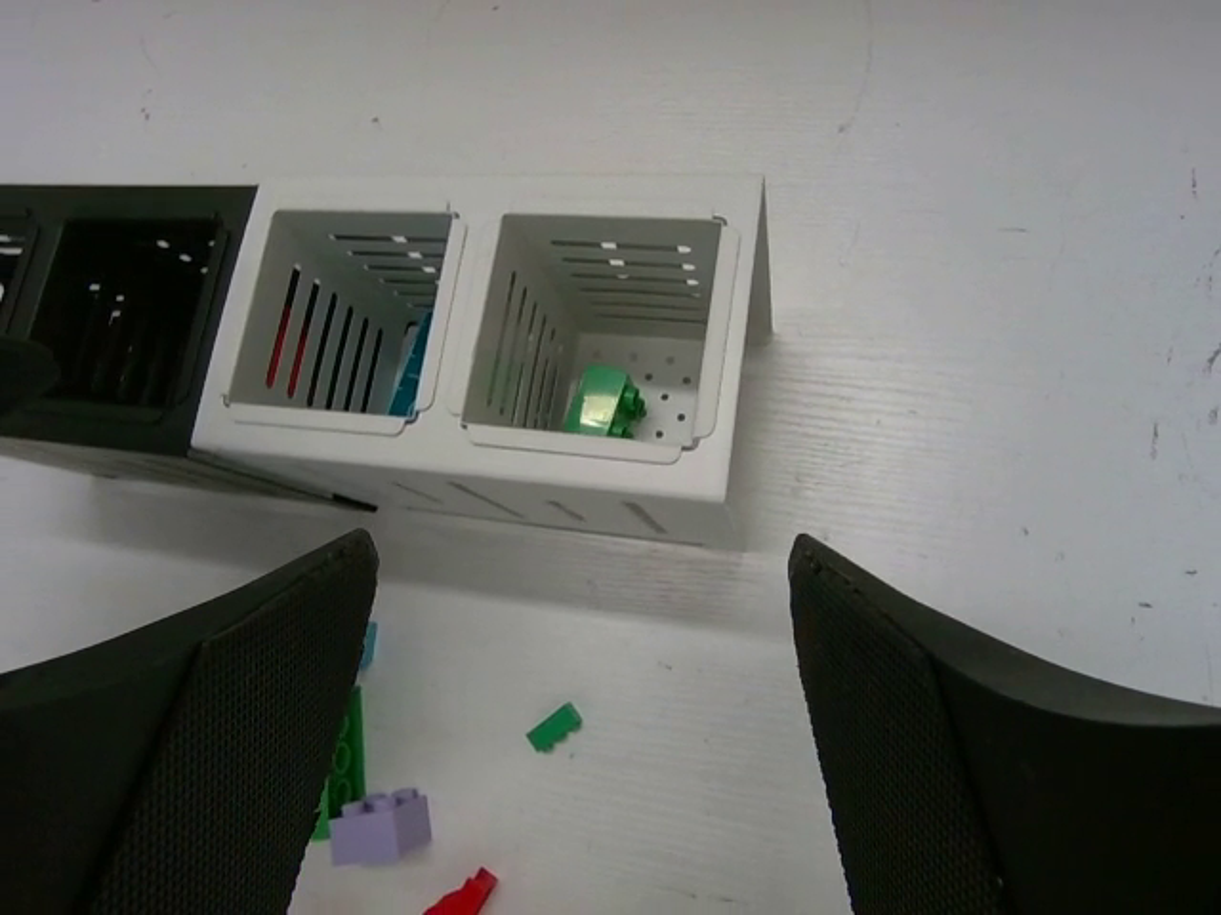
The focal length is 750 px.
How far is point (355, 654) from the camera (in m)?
0.138
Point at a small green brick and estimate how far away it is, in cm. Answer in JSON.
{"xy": [561, 723], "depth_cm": 33.5}
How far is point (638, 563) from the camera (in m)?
0.349
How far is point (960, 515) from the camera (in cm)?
32.1
